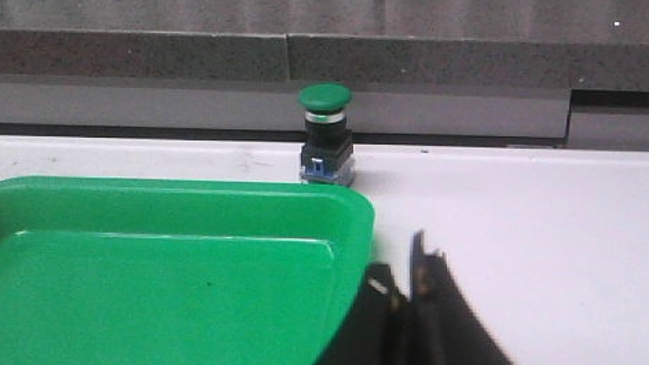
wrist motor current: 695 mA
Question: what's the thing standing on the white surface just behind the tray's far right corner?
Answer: it's a push button with a round green cap and a dark body.

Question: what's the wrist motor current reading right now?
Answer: 695 mA

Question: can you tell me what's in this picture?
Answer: a green tray and a green-capped push button sit on a white surface, with dark gripper fingers at the bottom and a grey stone-like ledge behind.

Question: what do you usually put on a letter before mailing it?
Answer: a postage stamp

Question: How far is the fingertip position from the green button at pixel (326, 132)?
Answer: around 354mm

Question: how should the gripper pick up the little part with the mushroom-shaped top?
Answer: gently, by the sides of its body

